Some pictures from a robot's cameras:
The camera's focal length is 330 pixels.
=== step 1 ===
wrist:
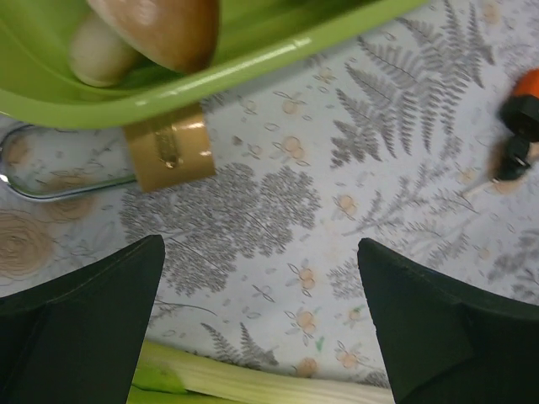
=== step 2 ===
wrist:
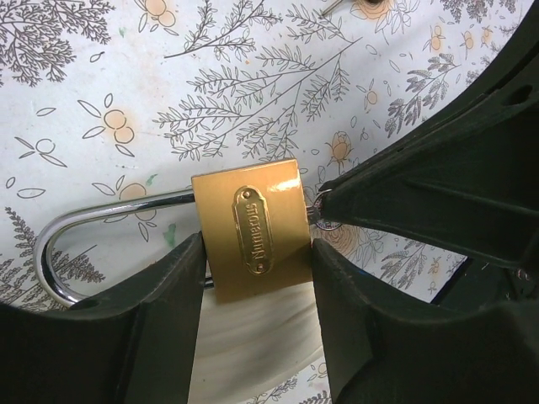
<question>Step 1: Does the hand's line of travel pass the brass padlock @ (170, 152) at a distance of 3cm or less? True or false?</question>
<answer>False</answer>
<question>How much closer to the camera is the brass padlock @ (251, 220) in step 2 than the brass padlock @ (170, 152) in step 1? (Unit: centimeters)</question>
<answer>4.8cm</answer>
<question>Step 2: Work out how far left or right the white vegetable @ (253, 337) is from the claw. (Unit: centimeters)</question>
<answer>Left 0.3cm</answer>
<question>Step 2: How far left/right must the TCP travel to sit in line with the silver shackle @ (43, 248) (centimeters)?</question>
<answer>Left 9.4cm</answer>
